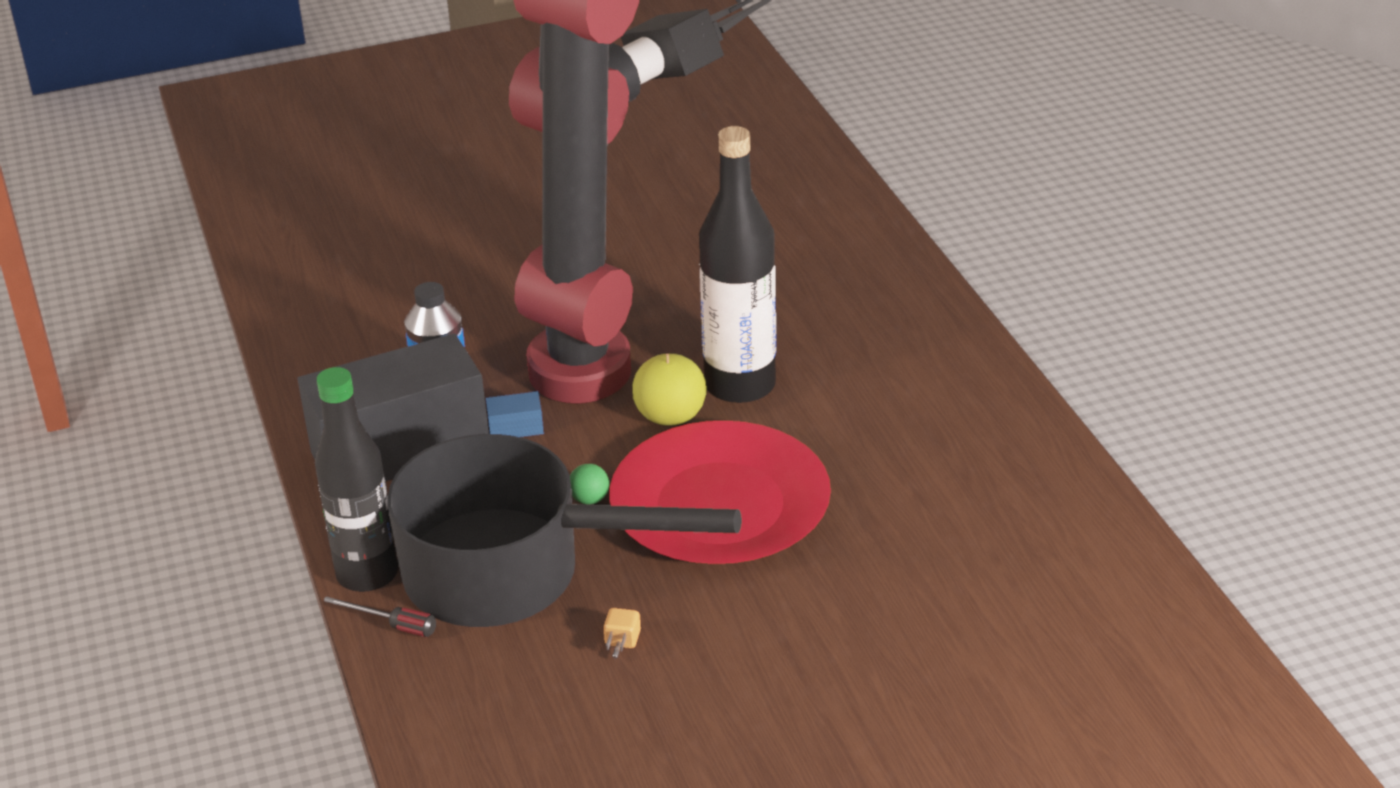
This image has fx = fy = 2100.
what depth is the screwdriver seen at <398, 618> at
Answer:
1.92 meters
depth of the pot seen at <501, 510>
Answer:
2.06 meters
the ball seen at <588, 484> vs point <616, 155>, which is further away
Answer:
point <616, 155>
